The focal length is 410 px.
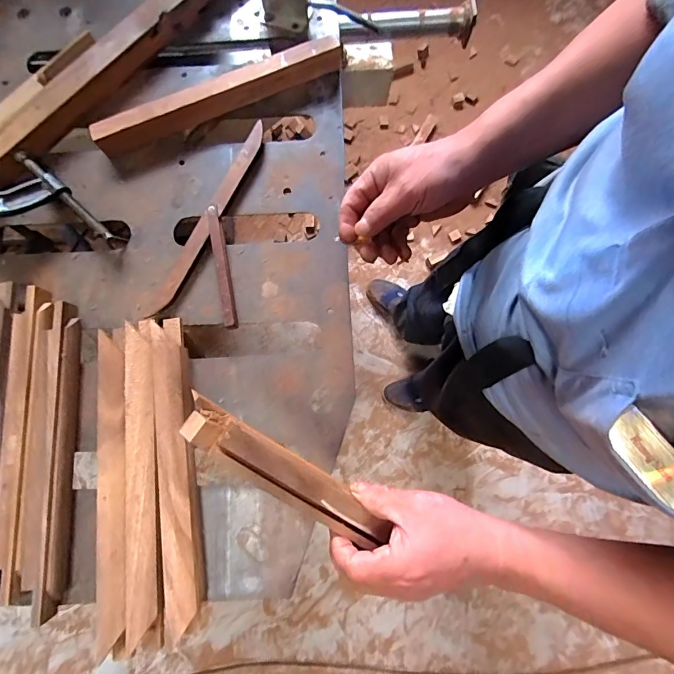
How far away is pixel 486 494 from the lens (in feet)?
4.208

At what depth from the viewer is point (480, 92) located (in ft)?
4.968

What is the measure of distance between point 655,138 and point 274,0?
589 millimetres

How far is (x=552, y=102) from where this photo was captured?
0.341m

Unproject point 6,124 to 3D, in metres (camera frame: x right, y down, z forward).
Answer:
(-0.438, -0.281, 0.523)

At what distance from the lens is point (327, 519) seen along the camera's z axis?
1.161 ft

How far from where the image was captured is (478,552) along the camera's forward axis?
329 millimetres

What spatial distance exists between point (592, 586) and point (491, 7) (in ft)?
6.416

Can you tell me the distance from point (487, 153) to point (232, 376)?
36.0cm

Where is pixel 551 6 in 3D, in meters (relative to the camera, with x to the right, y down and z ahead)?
(0.810, -1.251, 1.557)

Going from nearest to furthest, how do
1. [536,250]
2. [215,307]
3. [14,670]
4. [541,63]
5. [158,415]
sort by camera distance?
1. [536,250]
2. [158,415]
3. [215,307]
4. [14,670]
5. [541,63]

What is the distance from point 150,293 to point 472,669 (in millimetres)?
1372

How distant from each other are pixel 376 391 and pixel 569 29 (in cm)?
156.2

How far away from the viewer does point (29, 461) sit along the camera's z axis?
0.458 m

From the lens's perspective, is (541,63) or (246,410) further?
(541,63)

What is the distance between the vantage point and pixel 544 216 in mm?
319

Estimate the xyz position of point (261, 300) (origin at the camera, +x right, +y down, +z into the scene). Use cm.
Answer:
(-9.6, -4.7, 51.8)

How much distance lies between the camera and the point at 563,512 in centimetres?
128.5

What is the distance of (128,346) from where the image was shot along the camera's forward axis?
0.475 meters

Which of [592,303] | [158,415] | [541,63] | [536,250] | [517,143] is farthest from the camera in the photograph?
[541,63]

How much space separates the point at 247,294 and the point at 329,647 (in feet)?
3.859

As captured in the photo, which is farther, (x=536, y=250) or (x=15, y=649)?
(x=15, y=649)
